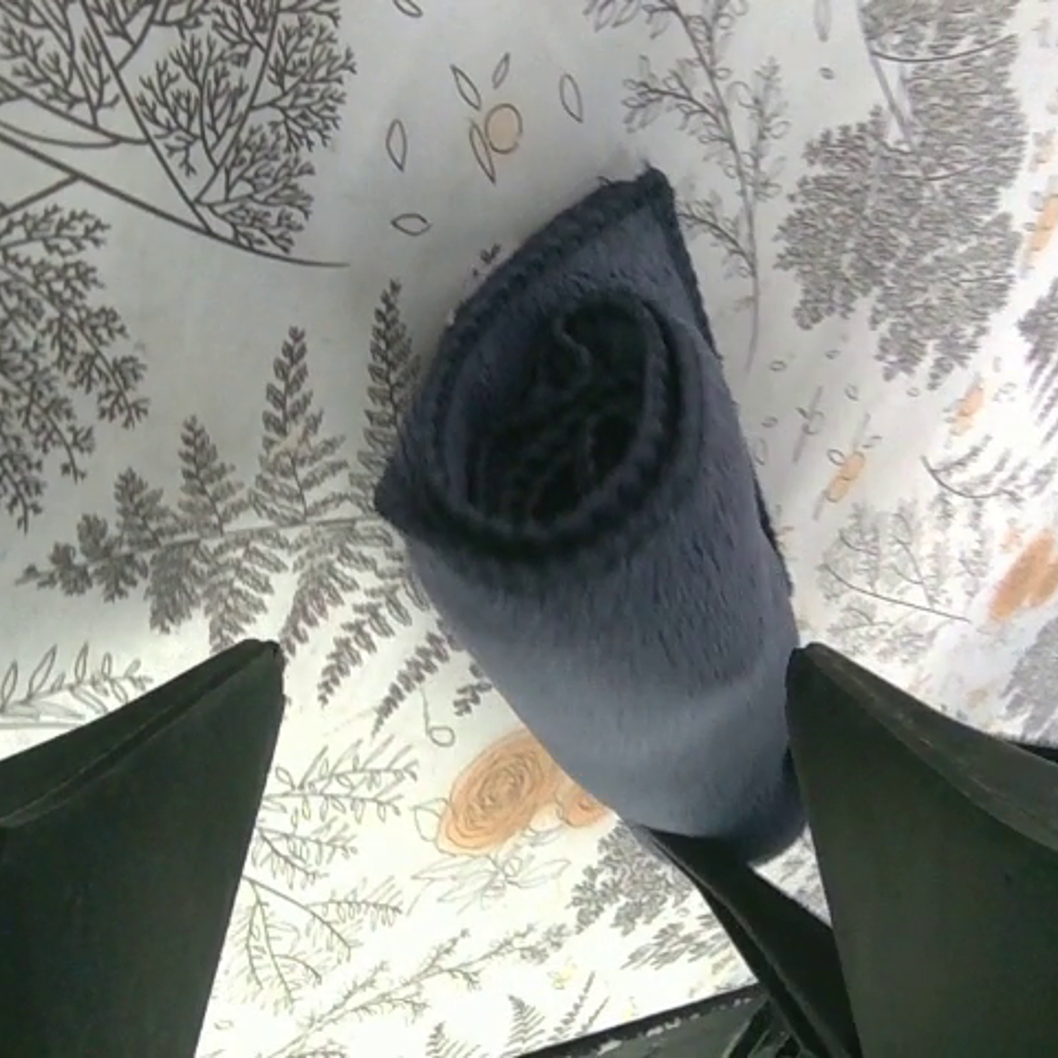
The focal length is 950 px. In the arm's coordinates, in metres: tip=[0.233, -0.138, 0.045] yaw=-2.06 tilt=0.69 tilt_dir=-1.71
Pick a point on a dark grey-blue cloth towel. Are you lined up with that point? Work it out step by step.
Dark grey-blue cloth towel: at (567, 494)
Going straight down, the gripper lands at: (514, 645)
Offset right in the picture ≈ 0.014 m
Offset up in the picture ≈ 0.020 m
Picture right, in the arm's axes = (cos(yaw), sin(yaw)) = (cos(-2.06), sin(-2.06)) = (-0.470, -0.883)
Picture up, in the arm's axes = (-sin(yaw), cos(yaw)) = (0.883, -0.470)
Move = offset right × picture right + offset up × picture up = 0.014 × (-0.470, -0.883) + 0.020 × (0.883, -0.470) = (0.011, -0.022) m
Target = tip + move = (0.233, -0.138) + (0.011, -0.022) = (0.244, -0.160) m
Distance to move = √(0.011² + (-0.022)²) = 0.025 m
Lined up (within 0.02 m)? 0.025 ≥ 0.02, so no
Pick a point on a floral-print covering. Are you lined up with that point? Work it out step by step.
Floral-print covering: at (47, 252)
Going straight down, the gripper lands at: (514, 645)
Offset right in the picture ≈ -0.042 m
Offset up in the picture ≈ 0.062 m
Picture right, in the arm's axes = (cos(yaw), sin(yaw)) = (cos(-2.06), sin(-2.06)) = (-0.470, -0.883)
Picture up, in the arm's axes = (-sin(yaw), cos(yaw)) = (0.883, -0.470)
Move = offset right × picture right + offset up × picture up = -0.042 × (-0.470, -0.883) + 0.062 × (0.883, -0.470) = (0.074, 0.008) m
Target = tip + move = (0.233, -0.138) + (0.074, 0.008) = (0.307, -0.130) m
Distance to move = √(0.074² + 0.008²) = 0.074 m
Lined up (within 0.02 m)? 0.074 ≥ 0.02, so no
